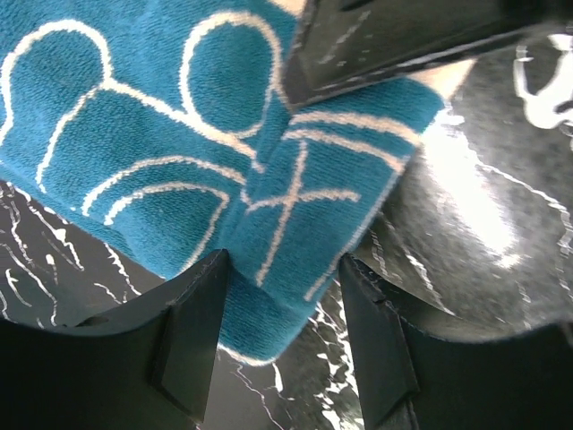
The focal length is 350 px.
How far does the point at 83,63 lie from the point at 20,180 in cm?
6.4

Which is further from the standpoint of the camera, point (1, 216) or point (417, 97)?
point (1, 216)

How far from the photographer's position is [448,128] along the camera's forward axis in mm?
141

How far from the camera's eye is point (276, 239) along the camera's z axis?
13.9cm

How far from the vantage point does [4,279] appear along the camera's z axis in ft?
0.737

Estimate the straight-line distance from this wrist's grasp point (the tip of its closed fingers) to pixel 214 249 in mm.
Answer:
32

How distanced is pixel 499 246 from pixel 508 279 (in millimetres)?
16

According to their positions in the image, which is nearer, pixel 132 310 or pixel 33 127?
pixel 132 310

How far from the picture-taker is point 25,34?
5.35 inches

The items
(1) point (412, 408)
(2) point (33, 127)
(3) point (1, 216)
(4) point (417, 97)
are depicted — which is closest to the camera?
(1) point (412, 408)

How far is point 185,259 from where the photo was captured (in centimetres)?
15.6

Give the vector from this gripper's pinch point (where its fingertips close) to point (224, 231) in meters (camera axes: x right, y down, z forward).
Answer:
(-0.026, -0.014, 0.003)

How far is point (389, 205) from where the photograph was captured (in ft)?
0.511

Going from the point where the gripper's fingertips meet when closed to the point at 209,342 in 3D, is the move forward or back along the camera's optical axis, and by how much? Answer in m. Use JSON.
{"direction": "back", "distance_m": 0.032}

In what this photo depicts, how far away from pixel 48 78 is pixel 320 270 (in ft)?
0.440

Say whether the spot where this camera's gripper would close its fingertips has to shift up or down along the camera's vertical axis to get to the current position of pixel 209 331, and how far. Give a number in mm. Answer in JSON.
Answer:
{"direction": "down", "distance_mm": 19}

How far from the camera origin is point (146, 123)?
0.467 ft

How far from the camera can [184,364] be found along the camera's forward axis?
91 millimetres

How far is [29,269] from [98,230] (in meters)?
0.097

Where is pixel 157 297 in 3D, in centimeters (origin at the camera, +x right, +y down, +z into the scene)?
(-3.5, 2.1, 9.3)

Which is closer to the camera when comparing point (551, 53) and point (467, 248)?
point (551, 53)

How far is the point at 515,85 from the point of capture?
13.2 centimetres

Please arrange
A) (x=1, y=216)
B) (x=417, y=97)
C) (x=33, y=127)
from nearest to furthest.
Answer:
(x=417, y=97) < (x=33, y=127) < (x=1, y=216)

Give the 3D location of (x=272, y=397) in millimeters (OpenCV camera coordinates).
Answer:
(-9, 104, 202)

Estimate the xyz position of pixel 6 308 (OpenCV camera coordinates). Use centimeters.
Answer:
(-18.9, 6.1, 23.2)

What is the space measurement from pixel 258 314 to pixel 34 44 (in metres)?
0.141
